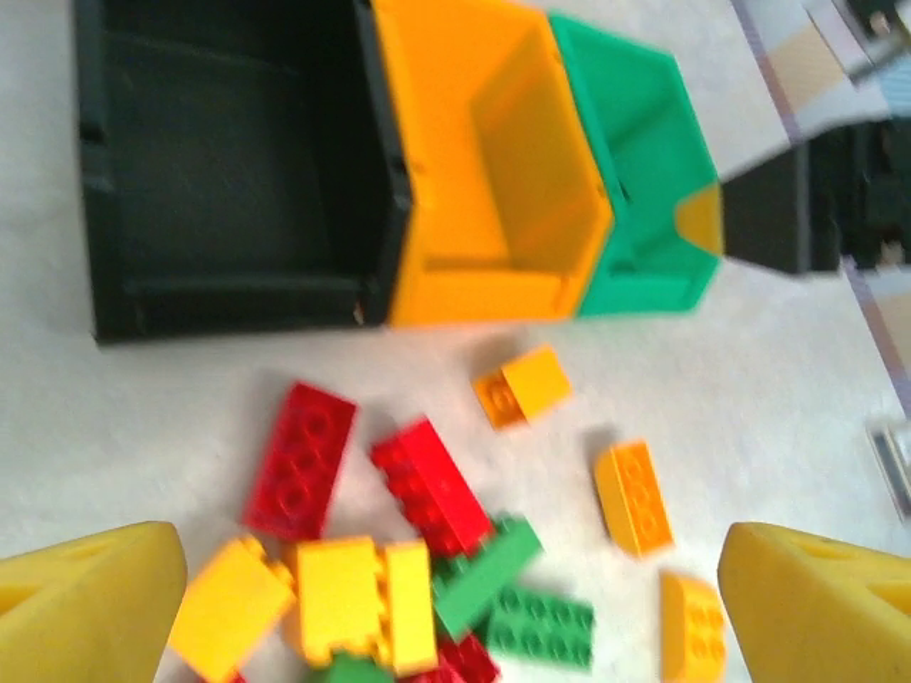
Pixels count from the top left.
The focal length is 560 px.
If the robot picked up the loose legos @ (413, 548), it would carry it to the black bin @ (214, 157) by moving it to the left in the frame.
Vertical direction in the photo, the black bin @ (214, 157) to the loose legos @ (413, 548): down.
